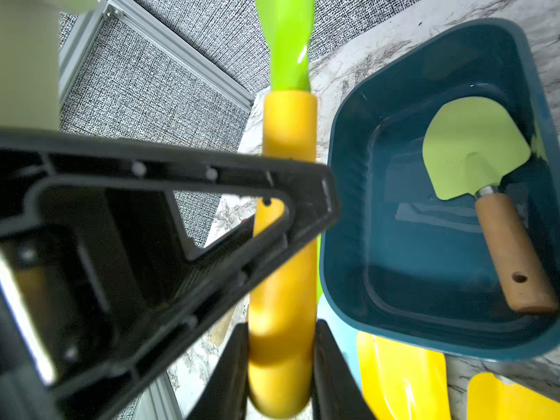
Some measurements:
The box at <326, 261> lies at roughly 23.2 cm from the camera.
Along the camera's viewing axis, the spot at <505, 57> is 19.1 cm out.
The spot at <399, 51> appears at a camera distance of 33.4 cm.
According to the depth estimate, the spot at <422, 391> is 19.3 cm from the camera.
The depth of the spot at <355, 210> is 27.6 cm.
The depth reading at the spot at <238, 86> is 71.0 cm.
